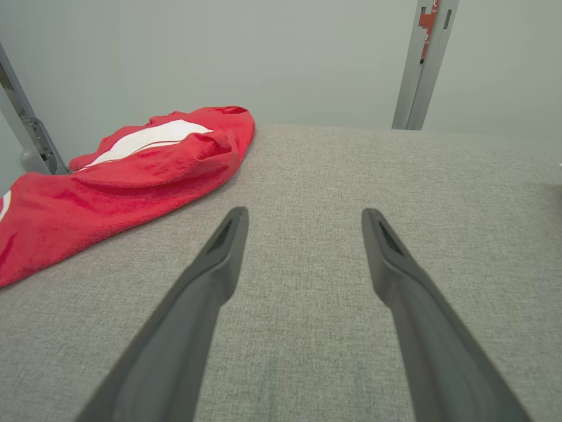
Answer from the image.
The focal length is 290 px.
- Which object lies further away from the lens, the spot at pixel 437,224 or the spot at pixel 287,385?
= spot at pixel 437,224
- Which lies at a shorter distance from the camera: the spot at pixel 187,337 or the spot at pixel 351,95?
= spot at pixel 187,337
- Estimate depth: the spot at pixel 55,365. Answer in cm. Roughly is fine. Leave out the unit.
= 17
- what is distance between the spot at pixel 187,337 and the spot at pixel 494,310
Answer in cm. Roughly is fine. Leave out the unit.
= 20
